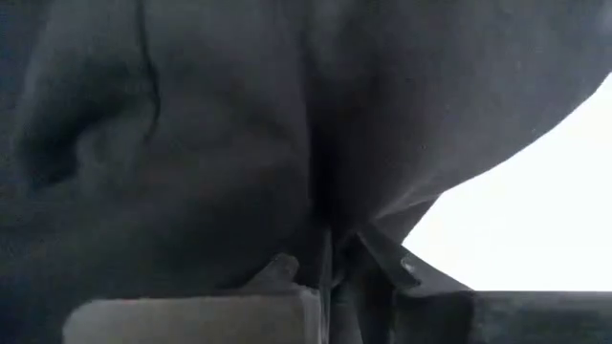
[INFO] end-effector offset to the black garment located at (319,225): 1 cm to the left, 1 cm up, 1 cm back
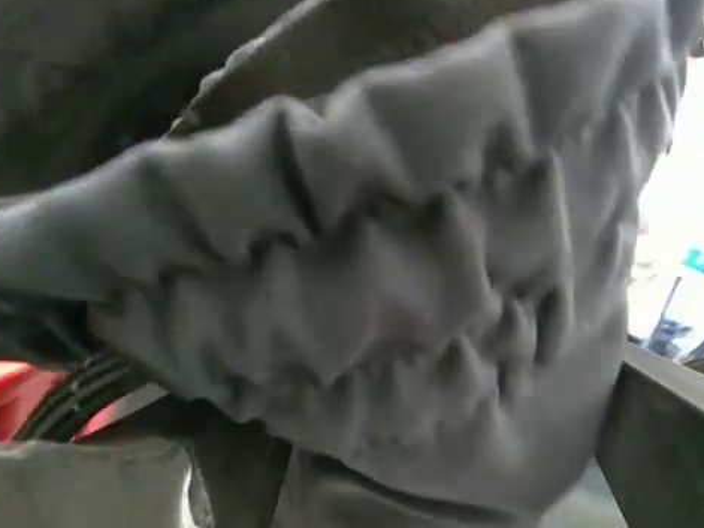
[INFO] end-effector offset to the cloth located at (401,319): 1 cm to the left, 3 cm up, 4 cm back
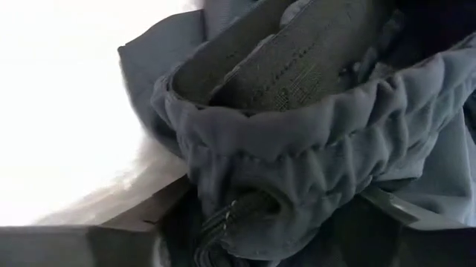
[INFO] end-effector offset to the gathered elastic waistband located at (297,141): 1 cm to the right, 3 cm up, 4 cm back
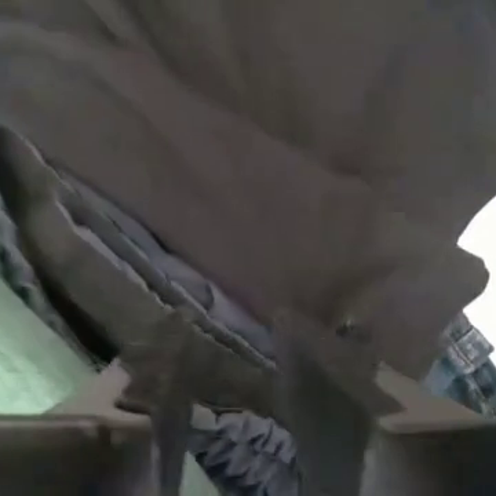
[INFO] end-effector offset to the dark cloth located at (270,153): 3 cm to the right, 2 cm up, 12 cm forward
